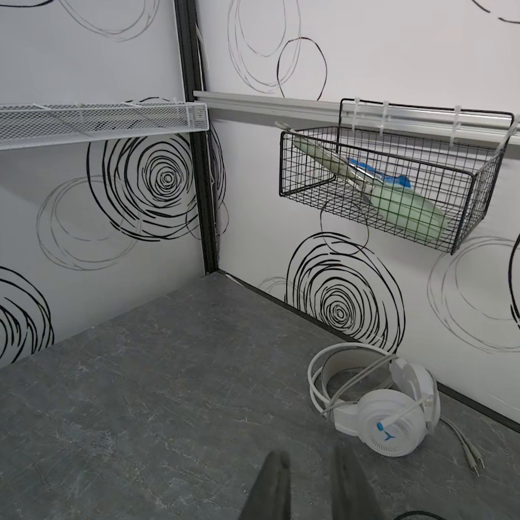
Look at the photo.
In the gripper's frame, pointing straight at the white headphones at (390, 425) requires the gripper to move down.
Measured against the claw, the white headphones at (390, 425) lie right.
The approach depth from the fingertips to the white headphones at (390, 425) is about 251 millimetres.
